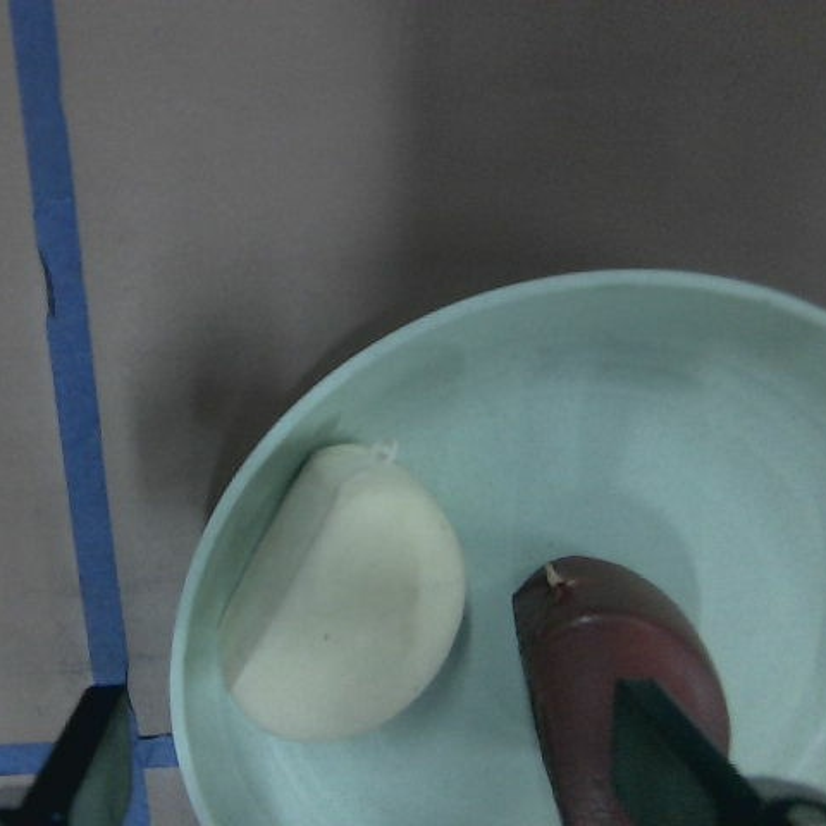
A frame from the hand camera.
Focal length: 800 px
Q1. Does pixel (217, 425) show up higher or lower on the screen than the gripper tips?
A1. higher

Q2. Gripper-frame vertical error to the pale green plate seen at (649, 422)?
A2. 2.1 in up

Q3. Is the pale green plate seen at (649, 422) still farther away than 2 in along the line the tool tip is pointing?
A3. no

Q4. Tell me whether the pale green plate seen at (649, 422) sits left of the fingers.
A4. no

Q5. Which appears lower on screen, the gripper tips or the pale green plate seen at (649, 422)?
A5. the gripper tips

